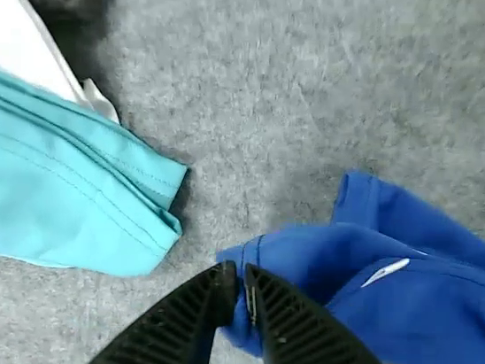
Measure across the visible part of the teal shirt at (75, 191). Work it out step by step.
Physical size ≈ 8.3 cm
Edge pixels: (65, 266), (87, 110)
Size in the image = sqrt((87 - 65)^2 + (266 - 110)^2) = 158 px
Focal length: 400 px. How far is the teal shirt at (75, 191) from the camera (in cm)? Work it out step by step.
Depth = focal length * physical size / size in the image = 400 * 8.3 / 158 = 21.0 cm
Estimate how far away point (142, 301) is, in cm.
23.5
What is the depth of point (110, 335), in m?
0.241
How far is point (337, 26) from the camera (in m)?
0.199
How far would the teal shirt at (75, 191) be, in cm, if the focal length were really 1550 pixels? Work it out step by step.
Depth = focal length * physical size / size in the image = 1550 * 8.3 / 158 = 81.4 cm
